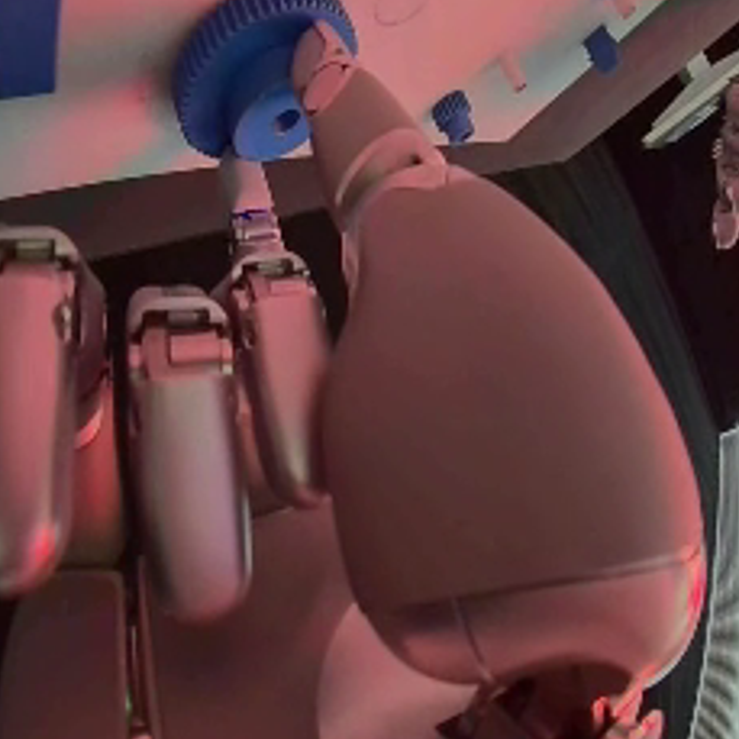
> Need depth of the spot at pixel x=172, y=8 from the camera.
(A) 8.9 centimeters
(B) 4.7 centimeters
A
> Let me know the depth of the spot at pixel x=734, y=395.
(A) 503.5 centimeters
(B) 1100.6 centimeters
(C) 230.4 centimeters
C
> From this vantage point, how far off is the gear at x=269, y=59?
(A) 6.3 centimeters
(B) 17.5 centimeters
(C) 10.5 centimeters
C
